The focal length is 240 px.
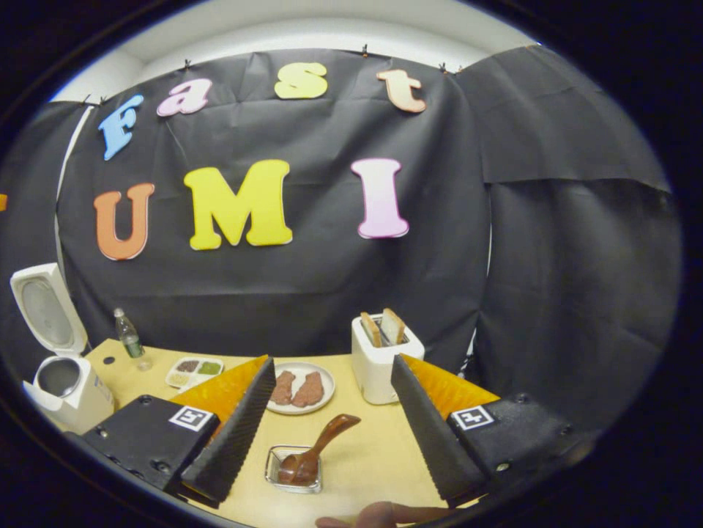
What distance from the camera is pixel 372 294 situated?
799 mm

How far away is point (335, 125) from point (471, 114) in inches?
25.12

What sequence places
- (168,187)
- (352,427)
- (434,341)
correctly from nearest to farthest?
(352,427)
(168,187)
(434,341)

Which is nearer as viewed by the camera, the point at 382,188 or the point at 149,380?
the point at 149,380

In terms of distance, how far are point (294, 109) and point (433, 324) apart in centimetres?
103.6

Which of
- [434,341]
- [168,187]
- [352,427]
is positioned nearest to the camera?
[352,427]

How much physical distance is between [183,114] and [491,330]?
152.2 cm

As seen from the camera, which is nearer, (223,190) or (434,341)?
(223,190)

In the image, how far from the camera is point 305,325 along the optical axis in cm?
76.6

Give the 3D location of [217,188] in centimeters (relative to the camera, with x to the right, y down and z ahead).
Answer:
(-42.7, -28.5, 64.3)

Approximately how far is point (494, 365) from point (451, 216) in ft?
2.162

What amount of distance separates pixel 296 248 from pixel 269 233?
10.4cm

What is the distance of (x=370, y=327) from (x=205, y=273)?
1.850ft

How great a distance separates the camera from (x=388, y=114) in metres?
0.723

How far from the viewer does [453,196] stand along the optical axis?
782mm

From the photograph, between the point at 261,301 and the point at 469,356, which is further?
the point at 469,356

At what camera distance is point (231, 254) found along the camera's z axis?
26.96 inches

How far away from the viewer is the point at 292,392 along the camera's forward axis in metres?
0.467

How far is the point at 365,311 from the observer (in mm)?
803

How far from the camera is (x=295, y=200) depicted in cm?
71.2

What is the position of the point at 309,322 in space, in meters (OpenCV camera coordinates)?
(-0.139, 0.223, 0.767)

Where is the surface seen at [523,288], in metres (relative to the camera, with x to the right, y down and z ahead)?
(0.580, 0.087, 0.627)

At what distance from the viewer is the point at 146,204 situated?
0.572 meters
